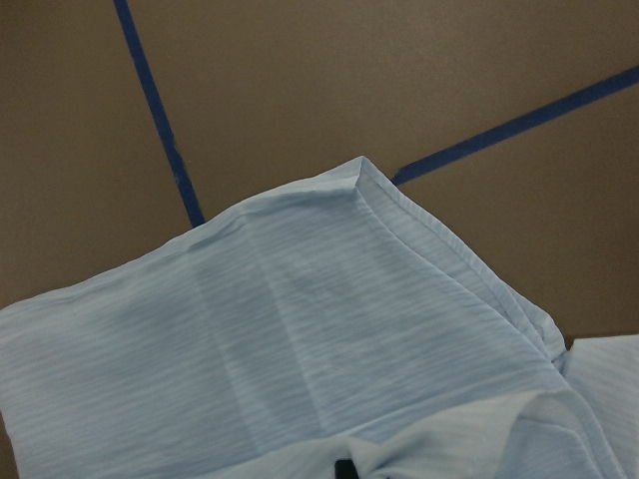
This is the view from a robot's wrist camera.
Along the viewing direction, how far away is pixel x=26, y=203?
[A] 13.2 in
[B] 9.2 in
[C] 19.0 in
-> [A]
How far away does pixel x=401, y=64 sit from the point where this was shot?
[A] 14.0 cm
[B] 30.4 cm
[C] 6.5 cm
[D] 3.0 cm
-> [B]
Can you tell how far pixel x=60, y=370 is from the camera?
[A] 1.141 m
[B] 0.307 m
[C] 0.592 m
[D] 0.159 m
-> [B]
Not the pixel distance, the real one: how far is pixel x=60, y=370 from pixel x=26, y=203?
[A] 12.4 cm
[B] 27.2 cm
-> [A]
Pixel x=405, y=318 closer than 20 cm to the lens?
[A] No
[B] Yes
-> [A]
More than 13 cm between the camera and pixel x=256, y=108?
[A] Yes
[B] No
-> [A]
